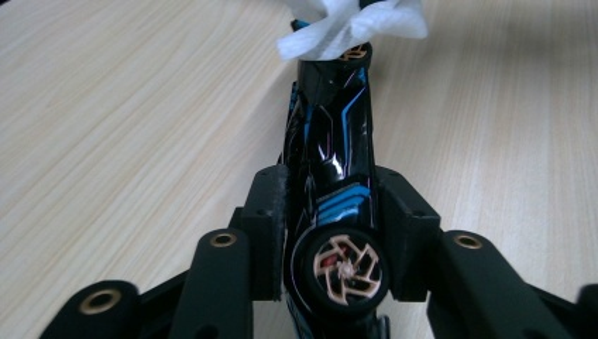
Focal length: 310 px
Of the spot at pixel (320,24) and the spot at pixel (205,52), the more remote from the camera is the spot at pixel (205,52).
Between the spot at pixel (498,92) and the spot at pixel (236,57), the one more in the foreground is the spot at pixel (498,92).
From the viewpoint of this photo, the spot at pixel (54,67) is 24.9 centimetres away.
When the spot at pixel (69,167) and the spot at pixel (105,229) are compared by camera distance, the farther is the spot at pixel (69,167).
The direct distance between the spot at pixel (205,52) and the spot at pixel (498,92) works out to 21.2 centimetres.
